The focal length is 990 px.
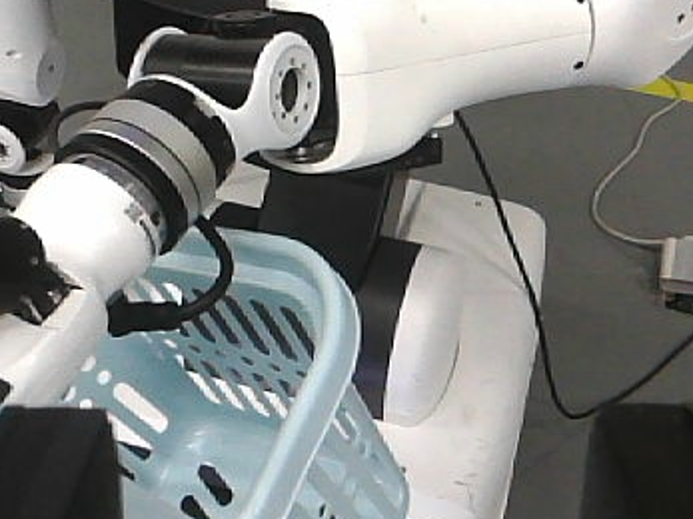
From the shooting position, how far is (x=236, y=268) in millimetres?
536

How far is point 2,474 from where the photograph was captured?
0.339 feet

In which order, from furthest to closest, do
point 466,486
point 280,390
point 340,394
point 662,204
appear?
point 662,204
point 466,486
point 280,390
point 340,394

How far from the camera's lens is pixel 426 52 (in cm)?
48.8

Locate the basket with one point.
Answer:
(256,454)

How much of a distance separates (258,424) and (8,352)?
0.41 metres

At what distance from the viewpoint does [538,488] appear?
1.29 metres

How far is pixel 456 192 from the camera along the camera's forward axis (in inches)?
47.59

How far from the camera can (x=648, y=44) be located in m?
0.56

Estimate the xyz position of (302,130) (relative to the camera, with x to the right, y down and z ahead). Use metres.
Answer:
(-0.020, -0.060, 0.455)

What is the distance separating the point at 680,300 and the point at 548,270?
0.20m

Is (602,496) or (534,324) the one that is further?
(534,324)

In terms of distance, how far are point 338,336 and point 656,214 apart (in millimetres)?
1307

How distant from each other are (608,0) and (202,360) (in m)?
0.35

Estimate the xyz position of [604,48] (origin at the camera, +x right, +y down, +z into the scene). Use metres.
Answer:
(0.146, -0.120, 0.554)

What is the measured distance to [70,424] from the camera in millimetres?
112

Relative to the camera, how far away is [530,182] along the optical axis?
169.1 centimetres

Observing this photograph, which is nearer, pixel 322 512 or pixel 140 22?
pixel 322 512
